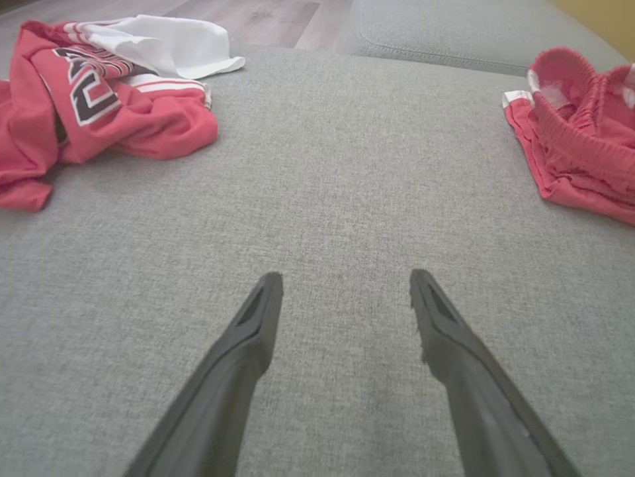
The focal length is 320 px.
how far the point at <399, 288> from the garment @ <602, 152>
1) 259 millimetres
2) 473 millimetres
3) 141 millimetres
3)
depth of the garment @ <602, 152>
1) 167 millimetres
2) 239 millimetres
1)
how far away is the point at <259, 136> from the point at <481, 438>
1) 56 millimetres
2) 111 millimetres
3) 219 millimetres
4) 29 millimetres
3)
What's the depth of the point at <399, 288> in this frame?
1) 231 millimetres
2) 153 millimetres
2)
